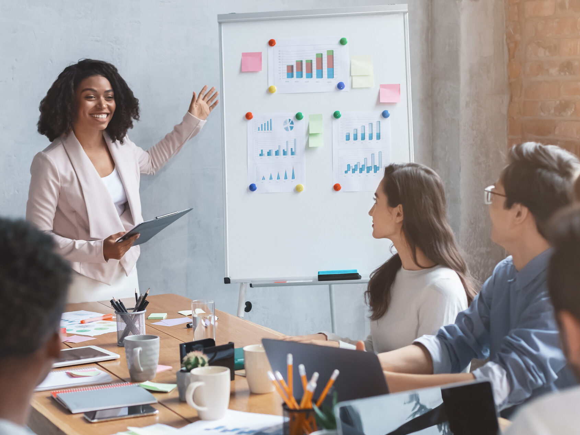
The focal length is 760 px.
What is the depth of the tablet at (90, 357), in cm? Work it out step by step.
Opposite edges: (52, 364), (119, 354)
Real span ≈ 17.9 cm
Span in pixels = √((119 - 52)² + (364 - 354)²) = 68 px
Depth = focal length × real span / span in pixels = 760 × 17.9 / 68 = 200.1 cm
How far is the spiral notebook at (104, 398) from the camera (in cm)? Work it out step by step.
Opposite edges: (60, 403), (149, 393)
Real span ≈ 19.4 cm
Span in pixels = √((149 - 60)² + (403 - 393)²) = 90 px
Depth = focal length × real span / span in pixels = 760 × 19.4 / 90 = 163.8 cm
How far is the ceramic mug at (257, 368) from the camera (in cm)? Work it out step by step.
Opposite edges: (253, 344), (262, 393)
Real span ≈ 11.3 cm
Span in pixels = √((262 - 253)² + (393 - 344)²) = 50 px
Depth = focal length × real span / span in pixels = 760 × 11.3 / 50 = 171.8 cm
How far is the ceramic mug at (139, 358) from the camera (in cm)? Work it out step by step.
Opposite edges: (141, 334), (141, 382)
Real span ≈ 11.3 cm
Span in pixels = 382 - 334 = 48 px
Depth = focal length × real span / span in pixels = 760 × 11.3 / 48 = 178.9 cm
